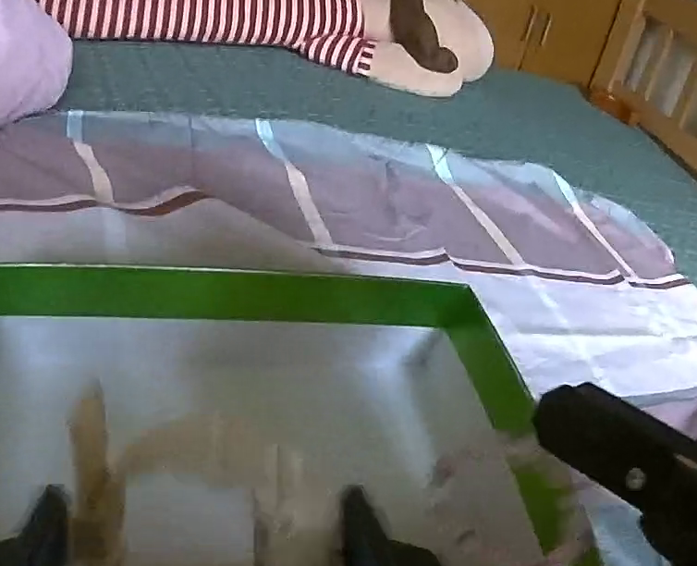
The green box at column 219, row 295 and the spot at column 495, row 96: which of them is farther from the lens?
That would be the spot at column 495, row 96.
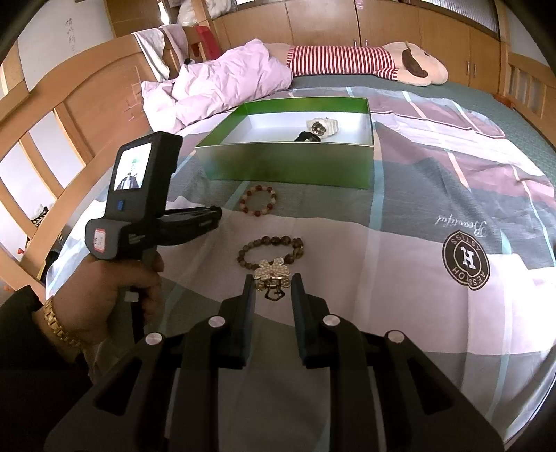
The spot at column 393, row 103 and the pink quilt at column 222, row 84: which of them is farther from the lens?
That would be the pink quilt at column 222, row 84.
